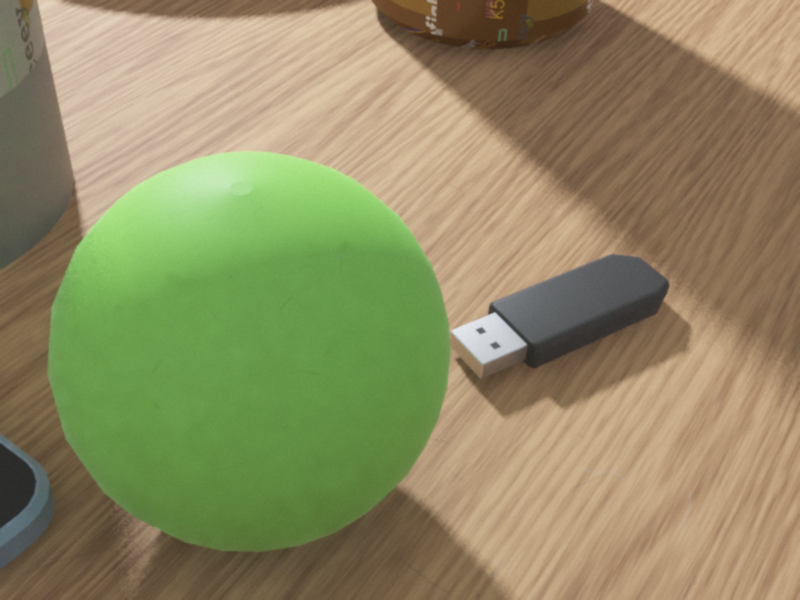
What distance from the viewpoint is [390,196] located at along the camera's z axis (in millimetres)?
267

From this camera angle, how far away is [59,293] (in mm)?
161

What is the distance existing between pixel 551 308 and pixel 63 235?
4.69 inches

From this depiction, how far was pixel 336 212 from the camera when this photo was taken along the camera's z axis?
154 mm

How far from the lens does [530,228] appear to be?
258 millimetres

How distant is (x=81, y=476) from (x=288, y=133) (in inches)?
4.97

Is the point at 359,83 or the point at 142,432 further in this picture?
the point at 359,83

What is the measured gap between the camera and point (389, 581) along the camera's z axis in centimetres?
18.0

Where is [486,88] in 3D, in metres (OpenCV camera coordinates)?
(0.026, -0.064, 0.310)

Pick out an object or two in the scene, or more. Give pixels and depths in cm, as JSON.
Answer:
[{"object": "ball", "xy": [249, 351], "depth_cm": 14.1}]

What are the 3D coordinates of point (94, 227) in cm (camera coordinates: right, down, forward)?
(-4.8, -1.2, 16.3)

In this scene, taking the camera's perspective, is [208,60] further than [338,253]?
Yes

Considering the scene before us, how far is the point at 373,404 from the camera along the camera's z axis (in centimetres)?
14.9

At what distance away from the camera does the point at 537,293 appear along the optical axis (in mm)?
228

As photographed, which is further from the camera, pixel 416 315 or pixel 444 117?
pixel 444 117

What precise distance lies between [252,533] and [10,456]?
59mm

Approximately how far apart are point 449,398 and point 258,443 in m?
0.076

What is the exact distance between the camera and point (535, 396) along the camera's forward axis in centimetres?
21.5
